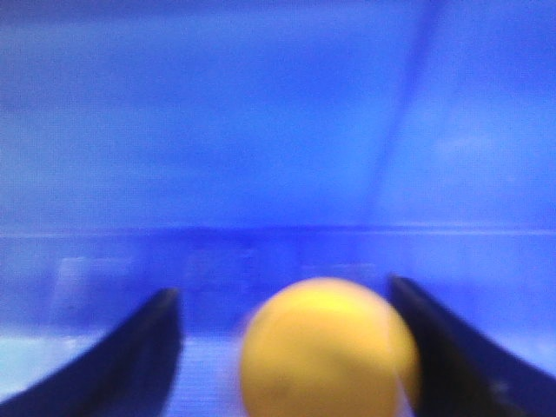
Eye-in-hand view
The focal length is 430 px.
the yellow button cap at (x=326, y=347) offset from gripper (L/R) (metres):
0.008 right
